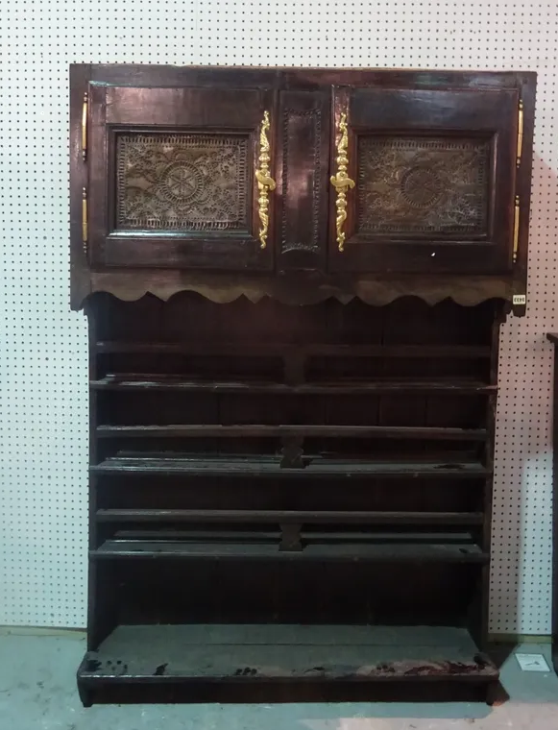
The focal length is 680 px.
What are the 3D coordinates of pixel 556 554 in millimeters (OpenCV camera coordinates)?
(878, 600, 2161)

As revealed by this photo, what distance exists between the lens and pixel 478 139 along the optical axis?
5.75ft

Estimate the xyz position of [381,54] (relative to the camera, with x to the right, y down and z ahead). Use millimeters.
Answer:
(307, -927, 2042)

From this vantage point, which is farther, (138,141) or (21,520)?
(21,520)

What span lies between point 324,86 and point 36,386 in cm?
125

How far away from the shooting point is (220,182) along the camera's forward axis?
1751mm

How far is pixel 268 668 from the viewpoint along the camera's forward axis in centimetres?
197

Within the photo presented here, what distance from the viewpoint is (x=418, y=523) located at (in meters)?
2.02

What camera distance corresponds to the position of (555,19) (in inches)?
80.4

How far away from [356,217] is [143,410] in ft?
2.90

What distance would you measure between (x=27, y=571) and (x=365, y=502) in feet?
3.70

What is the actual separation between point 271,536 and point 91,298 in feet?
2.93

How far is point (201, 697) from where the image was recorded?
197cm

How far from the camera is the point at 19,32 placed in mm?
2042

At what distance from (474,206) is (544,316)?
56 centimetres

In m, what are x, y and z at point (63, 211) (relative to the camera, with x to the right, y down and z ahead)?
(-0.66, -0.47, 2.09)

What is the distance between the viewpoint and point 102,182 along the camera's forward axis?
5.68ft

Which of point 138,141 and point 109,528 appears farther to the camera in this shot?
point 109,528

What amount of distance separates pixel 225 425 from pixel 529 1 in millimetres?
1557

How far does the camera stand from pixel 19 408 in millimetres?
2182
